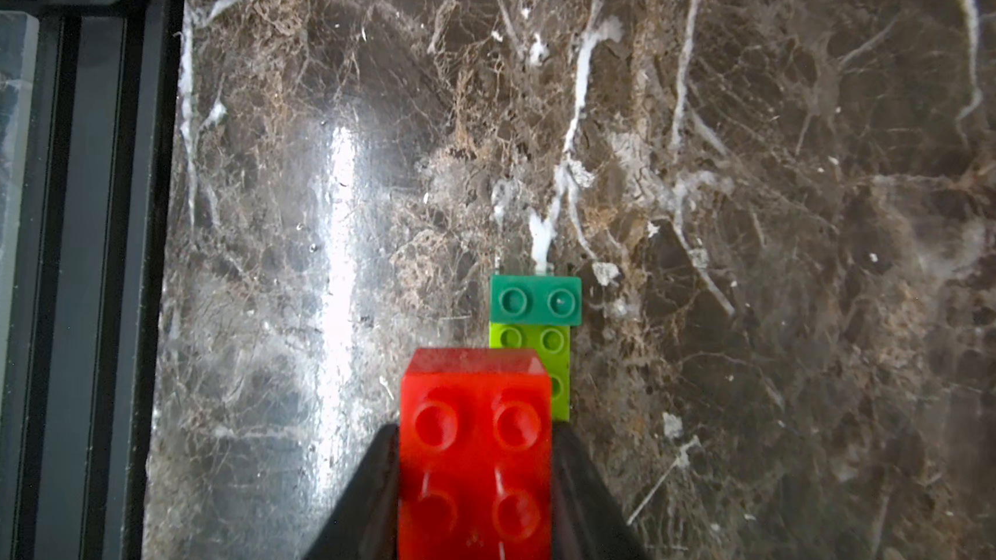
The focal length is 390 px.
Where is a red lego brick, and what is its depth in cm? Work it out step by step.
Location: (475, 396)
Opposite edges: (400, 459), (550, 459)
Size in pixels = 550 − 400 = 150 px
True size ≈ 3.0 cm
Depth = focal length × true size ÷ size in pixels = 390 × 3.0 ÷ 150 = 7.8 cm
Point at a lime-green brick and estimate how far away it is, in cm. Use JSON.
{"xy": [549, 338], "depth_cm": 14.0}
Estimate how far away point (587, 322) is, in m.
0.162
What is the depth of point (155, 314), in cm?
16.9
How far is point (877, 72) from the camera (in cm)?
16.3
